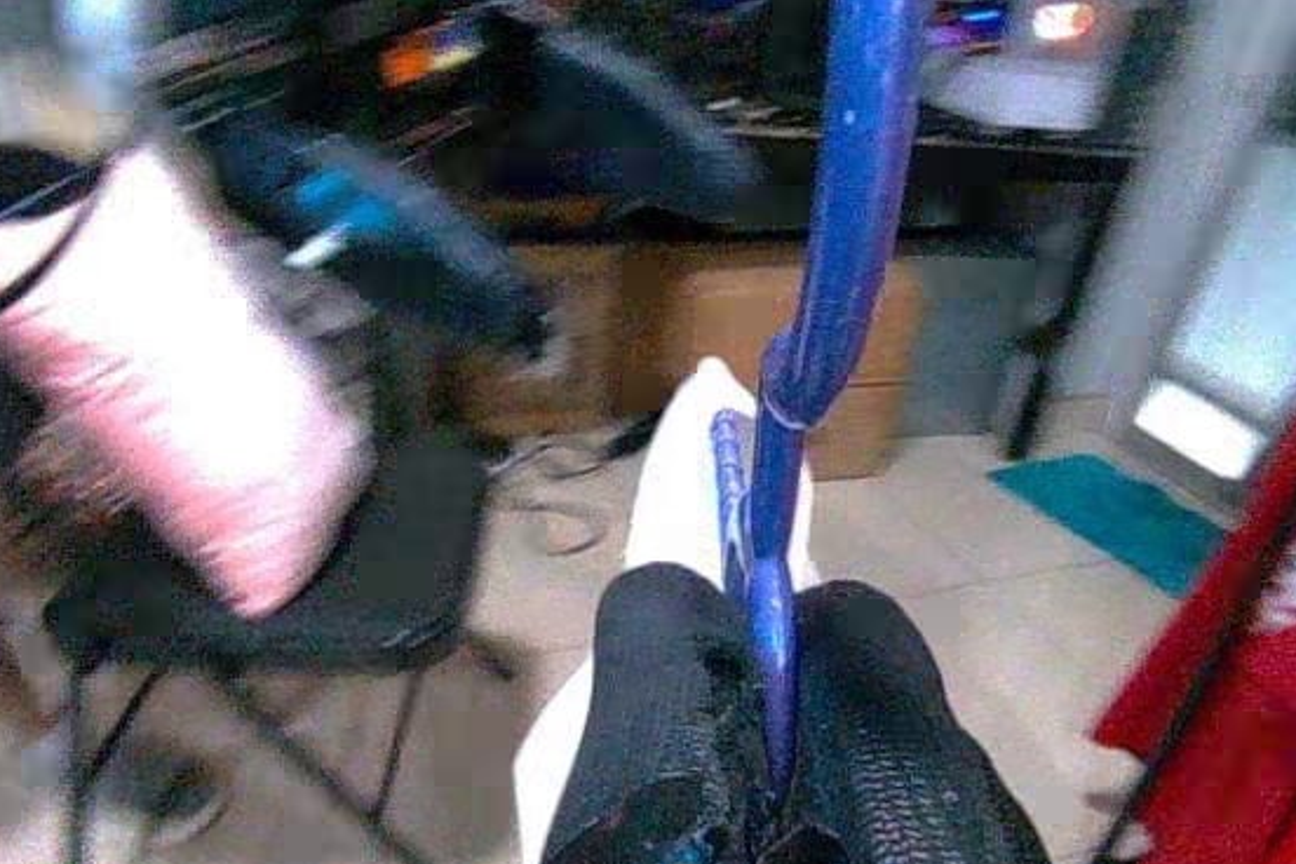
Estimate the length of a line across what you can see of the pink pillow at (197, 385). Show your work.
Actual span ≈ 18.5 cm
Edges: (111, 464), (267, 322)
Span in pixels = √((267 - 111)² + (464 - 322)²) = 211 px
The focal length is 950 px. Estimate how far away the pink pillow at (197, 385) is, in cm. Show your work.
Depth = focal length · actual span / span in pixels = 950 · 18.5 / 211 = 83.3 cm
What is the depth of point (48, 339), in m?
0.711
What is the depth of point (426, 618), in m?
0.891
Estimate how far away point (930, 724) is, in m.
0.072
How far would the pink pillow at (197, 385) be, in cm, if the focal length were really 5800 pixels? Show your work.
Depth = focal length · actual span / span in pixels = 5800 · 18.5 / 211 = 508.5 cm
